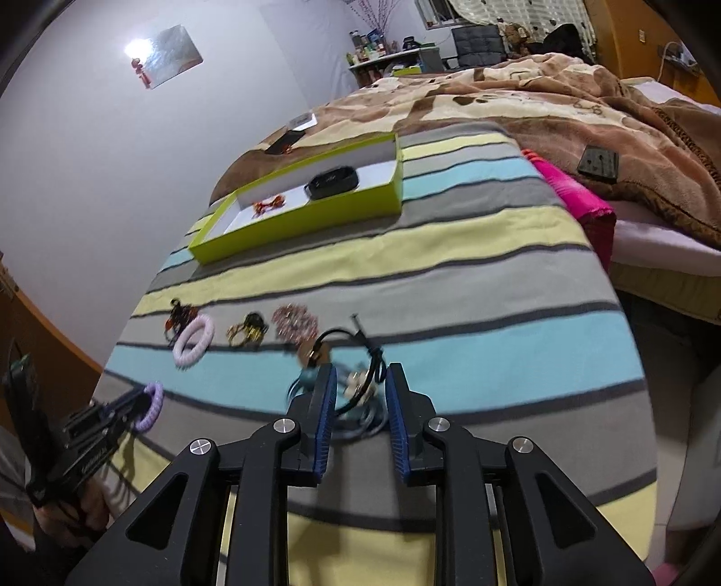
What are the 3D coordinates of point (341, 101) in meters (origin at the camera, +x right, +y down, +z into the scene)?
(-0.077, -0.915, 1.017)

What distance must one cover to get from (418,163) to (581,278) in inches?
9.40

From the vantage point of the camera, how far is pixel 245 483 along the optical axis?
0.173ft

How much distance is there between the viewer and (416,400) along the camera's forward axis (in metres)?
0.09

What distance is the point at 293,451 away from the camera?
0.07 m

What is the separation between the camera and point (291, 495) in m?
0.12

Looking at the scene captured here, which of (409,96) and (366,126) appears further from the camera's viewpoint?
(409,96)

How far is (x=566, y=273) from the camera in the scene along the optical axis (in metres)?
0.14

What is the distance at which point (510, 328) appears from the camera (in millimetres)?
136

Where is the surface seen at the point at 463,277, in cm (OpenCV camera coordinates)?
(6.7, -1.7, 17.0)

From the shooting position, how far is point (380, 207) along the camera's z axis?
0.787 feet

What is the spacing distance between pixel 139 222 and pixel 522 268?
5.551 ft

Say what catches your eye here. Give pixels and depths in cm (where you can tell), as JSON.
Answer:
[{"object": "pink rhinestone brooch", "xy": [295, 322], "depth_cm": 19.7}, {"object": "pink cloth", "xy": [581, 203], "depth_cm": 27.2}, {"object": "dark remote", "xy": [597, 165]}, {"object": "brown blanket", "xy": [563, 90]}]

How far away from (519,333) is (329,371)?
10.1cm

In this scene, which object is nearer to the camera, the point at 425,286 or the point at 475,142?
the point at 425,286

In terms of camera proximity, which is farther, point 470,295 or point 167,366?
point 167,366

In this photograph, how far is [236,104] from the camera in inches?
52.29

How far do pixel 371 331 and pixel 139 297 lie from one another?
5.464 ft
